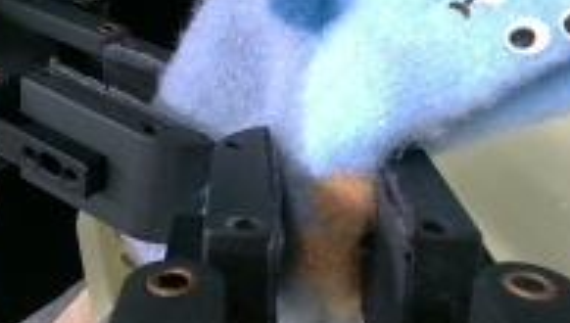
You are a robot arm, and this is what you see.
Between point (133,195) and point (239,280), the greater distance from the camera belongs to point (133,195).
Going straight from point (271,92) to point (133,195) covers 1.2 in.
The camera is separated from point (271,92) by 4.0 in.
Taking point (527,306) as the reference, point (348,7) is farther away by 1.4 in.
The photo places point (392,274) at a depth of 3.2 in.
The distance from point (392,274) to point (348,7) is 1.7 in.
